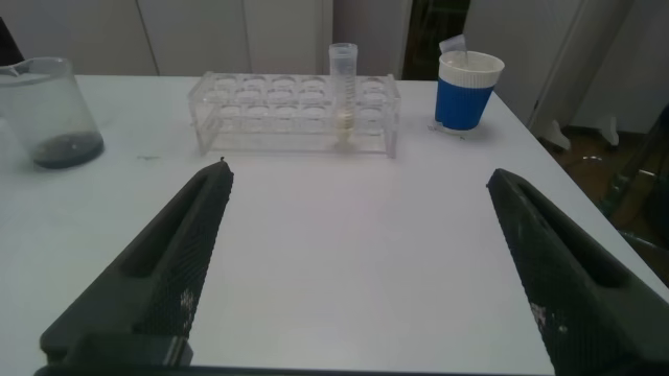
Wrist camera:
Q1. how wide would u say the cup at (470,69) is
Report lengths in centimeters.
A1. 6.2 cm

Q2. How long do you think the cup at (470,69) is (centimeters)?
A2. 10.2 cm

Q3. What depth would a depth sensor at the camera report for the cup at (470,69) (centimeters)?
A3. 43.5 cm

